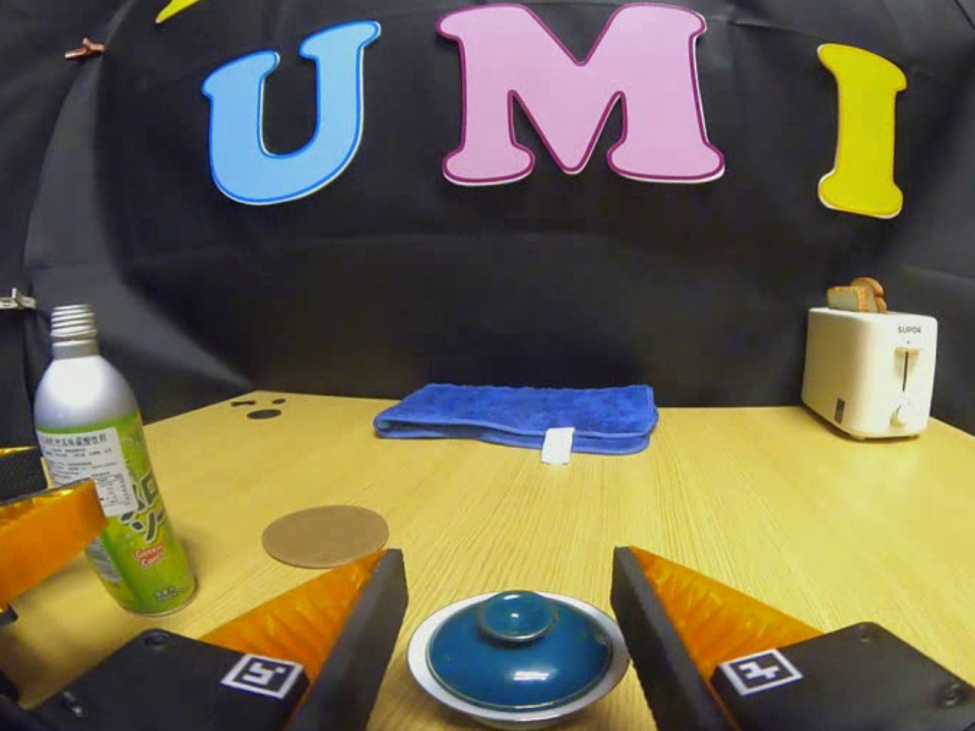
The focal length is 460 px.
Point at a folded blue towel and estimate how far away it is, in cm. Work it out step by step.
Position in the image: (519, 413)
Edge pixels: (373, 422), (656, 424)
Apparent size = sqrt((656 - 373)^2 + (424 - 422)^2) = 283 px
Actual size ≈ 36.9 cm
Distance from the camera = focal length * actual size / apparent size = 460 * 36.9 / 283 = 60.0 cm
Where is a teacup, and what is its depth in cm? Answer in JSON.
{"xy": [519, 659], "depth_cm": 12.1}
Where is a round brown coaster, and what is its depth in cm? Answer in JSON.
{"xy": [324, 536], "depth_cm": 29.9}
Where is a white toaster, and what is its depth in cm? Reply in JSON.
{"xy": [868, 372], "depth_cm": 41.7}
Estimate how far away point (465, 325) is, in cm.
68.4
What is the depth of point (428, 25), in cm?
50.3
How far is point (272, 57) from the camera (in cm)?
53.3
